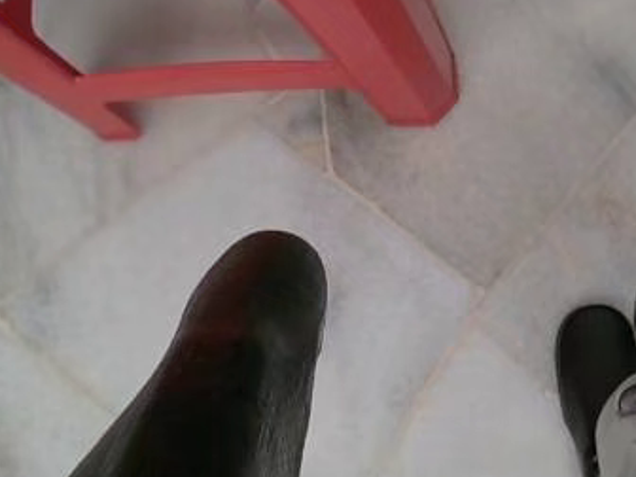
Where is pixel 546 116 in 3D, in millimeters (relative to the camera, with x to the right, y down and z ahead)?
(195, -105, 643)

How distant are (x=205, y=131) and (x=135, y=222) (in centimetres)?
10.6

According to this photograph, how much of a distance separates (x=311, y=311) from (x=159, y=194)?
25.64 inches

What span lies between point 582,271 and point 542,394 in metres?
0.109

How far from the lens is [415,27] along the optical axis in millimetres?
521

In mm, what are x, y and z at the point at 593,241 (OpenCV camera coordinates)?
(231, 3, 626)

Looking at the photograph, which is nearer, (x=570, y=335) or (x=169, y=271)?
(x=570, y=335)

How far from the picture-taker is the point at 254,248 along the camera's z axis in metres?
0.103

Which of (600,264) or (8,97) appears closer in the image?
(600,264)

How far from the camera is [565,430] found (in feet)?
2.032

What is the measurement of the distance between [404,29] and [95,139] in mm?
360

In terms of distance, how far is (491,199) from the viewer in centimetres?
65.0

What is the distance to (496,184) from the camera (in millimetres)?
650

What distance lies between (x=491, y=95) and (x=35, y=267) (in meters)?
0.451

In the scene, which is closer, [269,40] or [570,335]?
[570,335]

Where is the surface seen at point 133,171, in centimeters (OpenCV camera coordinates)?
(-16.8, -6.1, 74.0)

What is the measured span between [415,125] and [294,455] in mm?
595

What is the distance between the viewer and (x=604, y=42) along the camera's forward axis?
63.5 centimetres

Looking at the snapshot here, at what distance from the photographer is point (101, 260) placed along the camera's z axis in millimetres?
744

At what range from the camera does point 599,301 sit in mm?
621

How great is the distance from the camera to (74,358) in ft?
2.447
